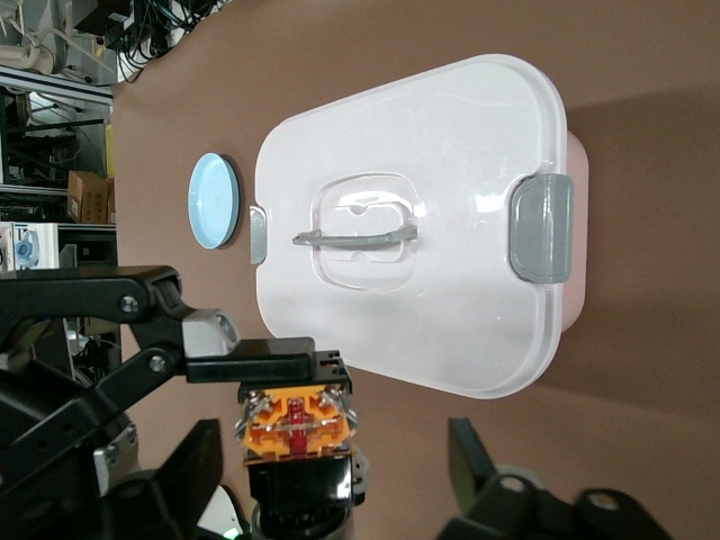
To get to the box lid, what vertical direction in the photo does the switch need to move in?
Up.
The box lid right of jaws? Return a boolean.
True
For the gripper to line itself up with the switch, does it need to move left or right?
Left.
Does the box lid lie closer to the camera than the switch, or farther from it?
Farther.
